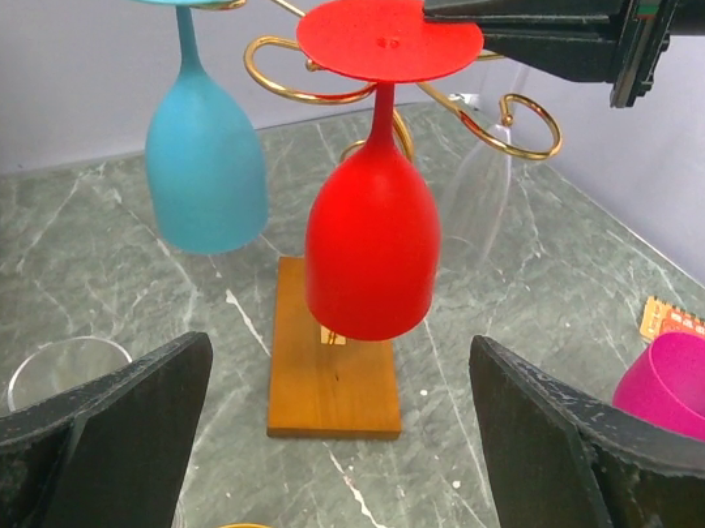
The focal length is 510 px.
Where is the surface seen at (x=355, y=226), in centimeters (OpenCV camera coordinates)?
(0.2, -1.9, 25.8)

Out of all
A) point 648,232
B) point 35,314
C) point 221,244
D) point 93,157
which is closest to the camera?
point 221,244

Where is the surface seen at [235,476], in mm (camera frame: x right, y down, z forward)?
(-98, 178, 421)

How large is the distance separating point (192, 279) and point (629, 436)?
1.754 ft

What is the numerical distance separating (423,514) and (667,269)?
542 mm

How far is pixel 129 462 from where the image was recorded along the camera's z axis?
9.7 cm

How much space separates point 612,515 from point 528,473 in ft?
0.102

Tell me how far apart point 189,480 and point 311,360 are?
0.149m

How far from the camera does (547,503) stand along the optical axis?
0.292 feet

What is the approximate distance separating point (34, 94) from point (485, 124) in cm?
71.6

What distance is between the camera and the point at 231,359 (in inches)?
19.74

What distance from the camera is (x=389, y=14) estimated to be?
0.220m

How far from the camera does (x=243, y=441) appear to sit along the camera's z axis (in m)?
0.444

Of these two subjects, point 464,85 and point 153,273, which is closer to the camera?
point 153,273

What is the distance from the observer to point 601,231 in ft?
2.513

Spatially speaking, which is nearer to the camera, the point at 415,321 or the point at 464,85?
the point at 415,321

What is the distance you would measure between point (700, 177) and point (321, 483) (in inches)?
27.08

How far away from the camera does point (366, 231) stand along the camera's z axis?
25.7cm

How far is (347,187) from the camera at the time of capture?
257 mm

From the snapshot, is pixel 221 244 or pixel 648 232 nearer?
pixel 221 244

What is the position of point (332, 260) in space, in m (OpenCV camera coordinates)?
(-0.011, -0.002, 0.271)

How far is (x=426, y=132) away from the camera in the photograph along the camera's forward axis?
0.884 m

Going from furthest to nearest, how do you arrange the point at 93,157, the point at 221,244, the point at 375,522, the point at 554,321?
1. the point at 93,157
2. the point at 554,321
3. the point at 375,522
4. the point at 221,244
